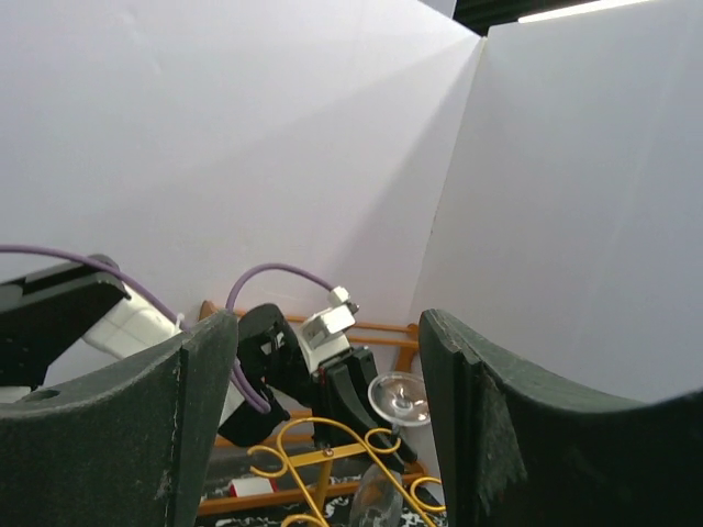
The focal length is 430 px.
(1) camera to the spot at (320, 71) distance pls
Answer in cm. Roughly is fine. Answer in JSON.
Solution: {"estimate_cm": 77}
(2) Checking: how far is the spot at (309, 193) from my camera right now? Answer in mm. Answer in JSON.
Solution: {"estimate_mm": 820}
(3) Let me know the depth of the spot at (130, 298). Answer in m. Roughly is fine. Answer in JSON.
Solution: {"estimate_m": 0.38}
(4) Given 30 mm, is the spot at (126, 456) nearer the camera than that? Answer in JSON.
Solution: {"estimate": false}
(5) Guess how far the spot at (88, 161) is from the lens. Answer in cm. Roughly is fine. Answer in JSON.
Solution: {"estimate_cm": 63}
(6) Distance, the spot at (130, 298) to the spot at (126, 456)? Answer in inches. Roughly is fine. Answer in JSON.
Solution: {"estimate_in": 14}
